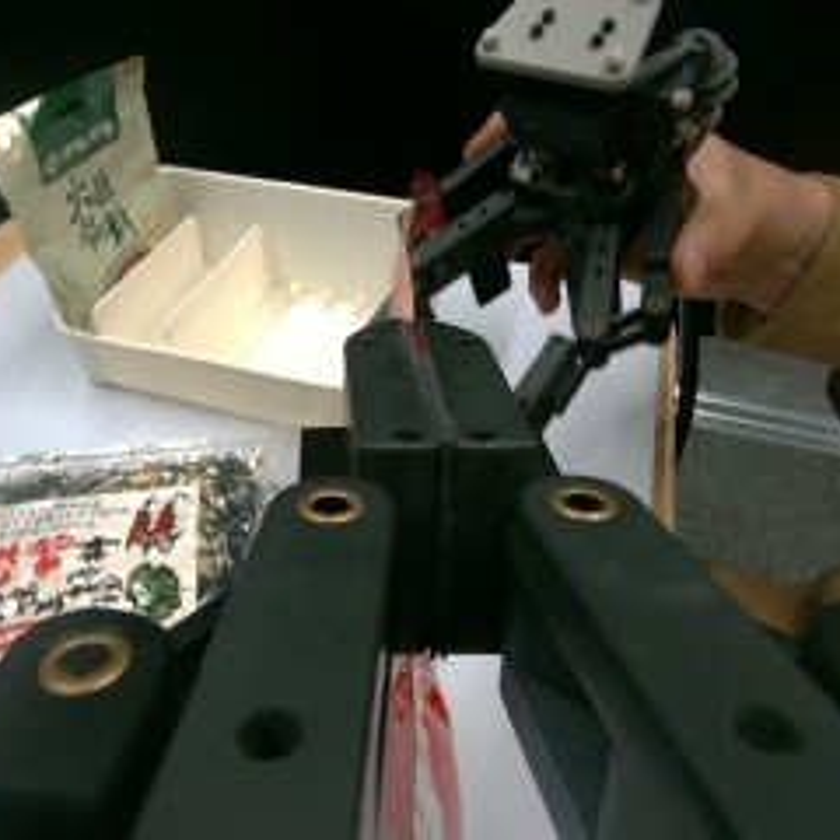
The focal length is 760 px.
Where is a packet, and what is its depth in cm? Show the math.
Location: (64, 148)
Endpoints: (50, 93), (135, 262)
Apparent span = sqrt((135 - 50)^2 + (262 - 93)^2) = 189 px
Physical span: about 11.7 cm
Distance = focal length * physical span / apparent span = 760 * 11.7 / 189 = 47.0 cm
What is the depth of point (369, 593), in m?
0.07
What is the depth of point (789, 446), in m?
1.39
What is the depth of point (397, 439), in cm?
8.9
